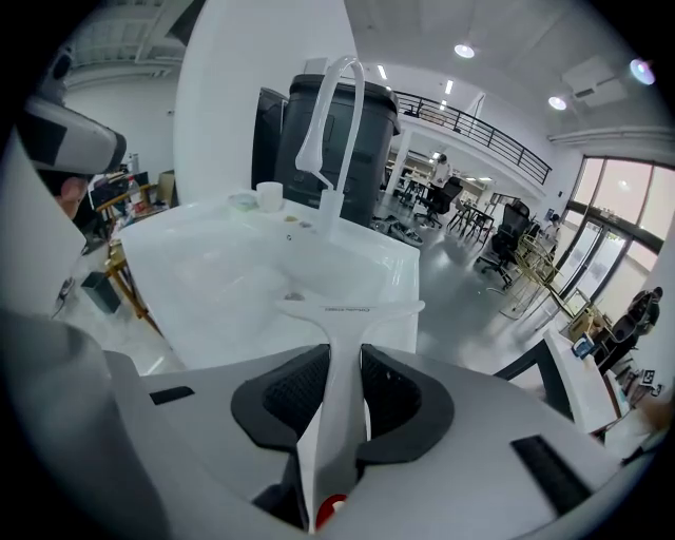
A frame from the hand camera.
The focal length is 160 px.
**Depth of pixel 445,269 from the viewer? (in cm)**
Approx. 159.9 cm.

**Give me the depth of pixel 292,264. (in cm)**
Approx. 44.3 cm.

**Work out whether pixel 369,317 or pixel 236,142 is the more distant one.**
Pixel 236,142.

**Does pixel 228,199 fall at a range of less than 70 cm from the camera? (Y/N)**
Y.

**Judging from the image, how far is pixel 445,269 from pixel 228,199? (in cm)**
Approx. 192.5 cm.

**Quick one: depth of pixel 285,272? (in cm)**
Approx. 45.1 cm.

